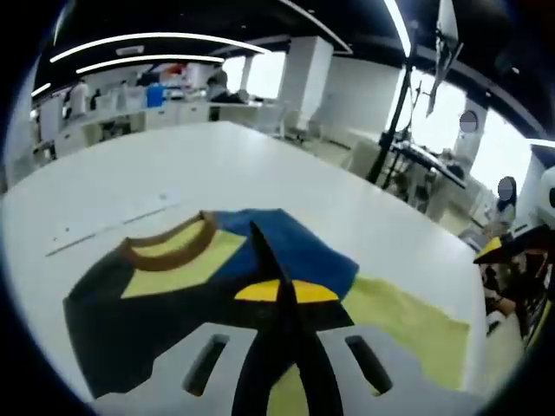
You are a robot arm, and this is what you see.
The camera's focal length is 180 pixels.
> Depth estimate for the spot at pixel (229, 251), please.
19.7 cm.
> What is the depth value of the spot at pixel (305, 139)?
336.2 cm.
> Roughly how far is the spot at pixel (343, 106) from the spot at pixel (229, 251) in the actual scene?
477.8 cm.
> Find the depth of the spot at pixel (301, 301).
8.5 cm.
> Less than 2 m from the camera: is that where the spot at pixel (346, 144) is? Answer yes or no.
No.
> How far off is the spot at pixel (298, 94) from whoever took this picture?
369.8 cm.
